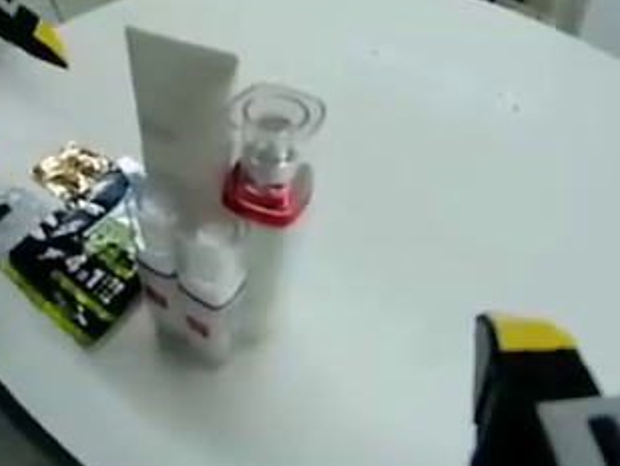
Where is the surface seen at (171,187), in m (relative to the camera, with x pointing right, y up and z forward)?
(-0.066, 0.021, 0.195)

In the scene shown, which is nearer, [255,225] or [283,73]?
[255,225]

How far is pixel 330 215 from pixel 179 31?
41.0cm

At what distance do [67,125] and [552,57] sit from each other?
870mm

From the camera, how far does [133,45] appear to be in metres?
0.164

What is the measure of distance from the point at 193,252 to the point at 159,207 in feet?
0.088

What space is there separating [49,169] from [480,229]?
40.8 cm

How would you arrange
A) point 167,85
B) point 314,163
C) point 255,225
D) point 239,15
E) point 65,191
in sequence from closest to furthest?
point 167,85 → point 255,225 → point 65,191 → point 314,163 → point 239,15

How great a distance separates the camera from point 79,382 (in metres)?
0.230

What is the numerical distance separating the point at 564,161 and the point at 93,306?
1.753ft

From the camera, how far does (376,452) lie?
0.237 m

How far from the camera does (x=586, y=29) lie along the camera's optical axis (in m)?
1.927

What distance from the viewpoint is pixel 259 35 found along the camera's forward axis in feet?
1.898

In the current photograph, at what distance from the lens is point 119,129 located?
39.5 centimetres

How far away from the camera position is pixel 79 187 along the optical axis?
334 millimetres

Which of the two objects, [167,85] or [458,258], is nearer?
[167,85]

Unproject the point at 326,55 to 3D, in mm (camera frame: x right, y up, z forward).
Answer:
(28, 247, 558)

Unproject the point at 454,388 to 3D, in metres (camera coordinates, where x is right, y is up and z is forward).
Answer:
(0.102, -0.111, 0.270)

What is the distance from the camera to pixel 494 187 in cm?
41.6

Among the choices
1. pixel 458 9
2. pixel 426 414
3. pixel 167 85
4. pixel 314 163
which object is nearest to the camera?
pixel 167 85

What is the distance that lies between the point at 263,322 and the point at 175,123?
137 millimetres

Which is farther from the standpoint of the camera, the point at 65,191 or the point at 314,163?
the point at 314,163

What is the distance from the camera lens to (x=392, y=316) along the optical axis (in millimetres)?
304
